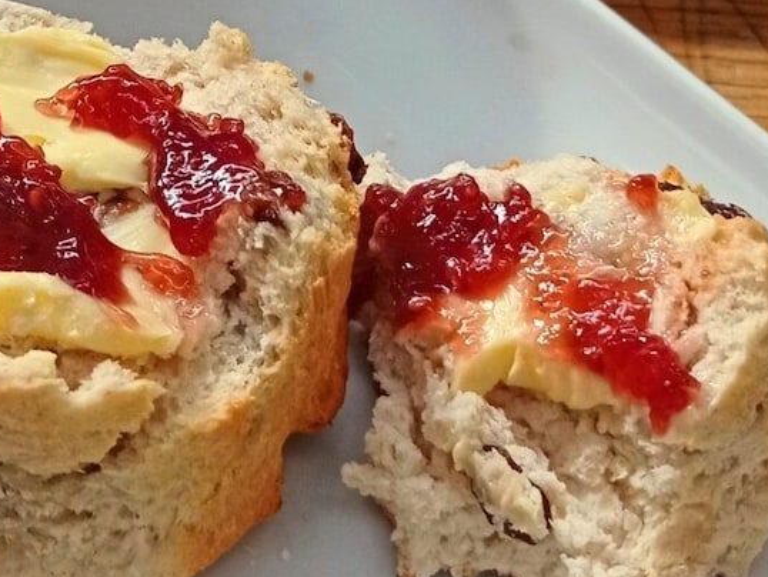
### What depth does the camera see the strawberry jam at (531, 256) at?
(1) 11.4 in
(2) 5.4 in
1

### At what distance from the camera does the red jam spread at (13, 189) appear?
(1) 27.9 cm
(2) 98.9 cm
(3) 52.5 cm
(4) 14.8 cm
1

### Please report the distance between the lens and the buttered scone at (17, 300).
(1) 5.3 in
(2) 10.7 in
2

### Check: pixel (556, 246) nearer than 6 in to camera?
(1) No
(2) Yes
1

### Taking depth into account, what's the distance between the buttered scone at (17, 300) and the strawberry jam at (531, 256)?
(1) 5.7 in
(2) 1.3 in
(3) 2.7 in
3

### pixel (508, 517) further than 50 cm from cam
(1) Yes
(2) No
2

